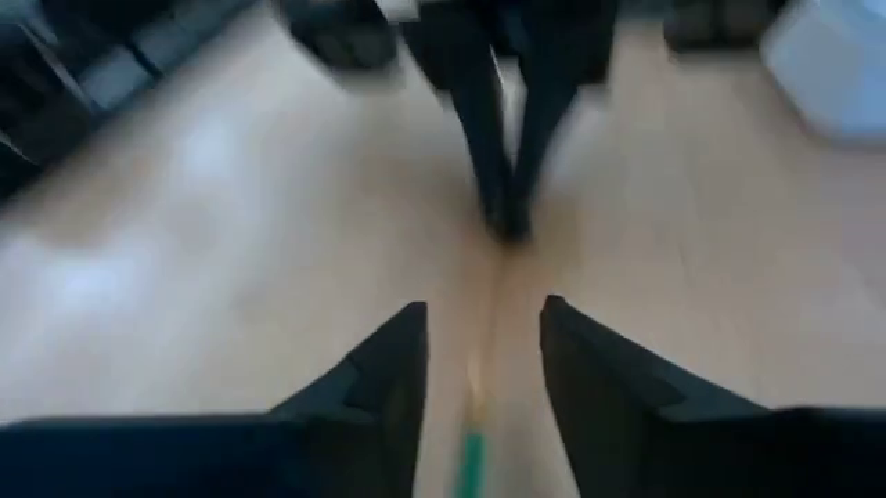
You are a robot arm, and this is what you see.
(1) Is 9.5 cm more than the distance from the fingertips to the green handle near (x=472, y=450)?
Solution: yes
